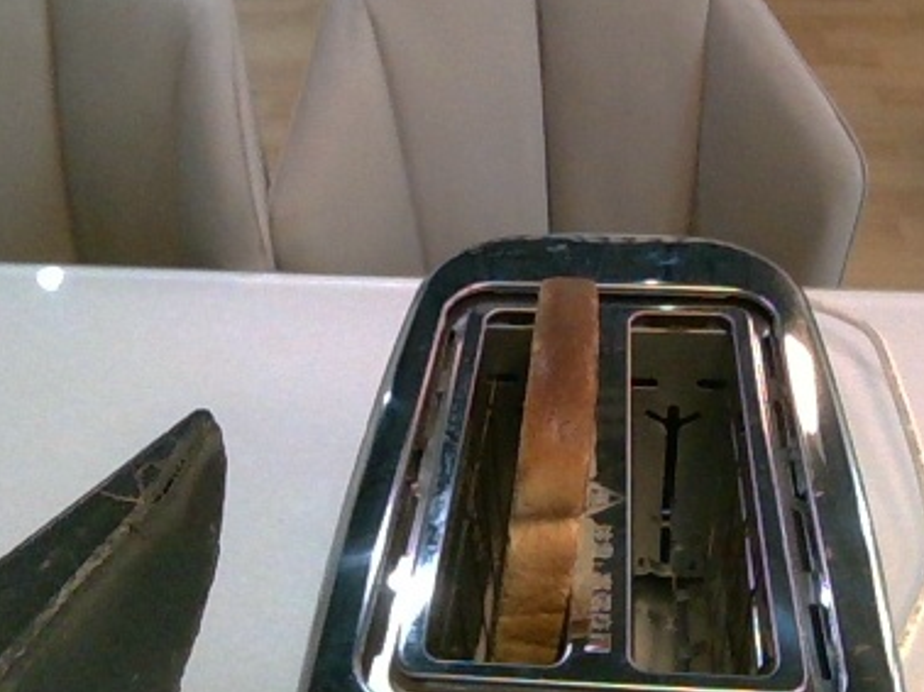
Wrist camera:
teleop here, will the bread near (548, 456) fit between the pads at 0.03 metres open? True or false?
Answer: true
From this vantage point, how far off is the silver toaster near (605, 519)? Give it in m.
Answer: roughly 0.278 metres
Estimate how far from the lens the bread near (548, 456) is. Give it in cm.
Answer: roughly 25.5 centimetres
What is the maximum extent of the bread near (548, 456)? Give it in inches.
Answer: roughly 4.5 inches
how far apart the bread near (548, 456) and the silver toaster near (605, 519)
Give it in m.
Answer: roughly 0.037 metres
